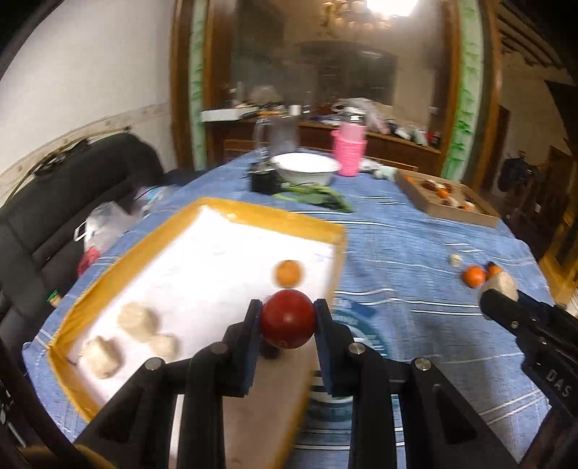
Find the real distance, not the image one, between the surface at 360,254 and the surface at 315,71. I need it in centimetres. 107.6
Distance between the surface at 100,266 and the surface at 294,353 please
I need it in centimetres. 29.1
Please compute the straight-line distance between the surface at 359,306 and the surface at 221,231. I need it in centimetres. 22.4
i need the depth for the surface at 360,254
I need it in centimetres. 30.5
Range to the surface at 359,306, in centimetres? 23.4
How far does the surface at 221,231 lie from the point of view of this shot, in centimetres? 32.9
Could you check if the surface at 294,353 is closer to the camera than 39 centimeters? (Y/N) Y
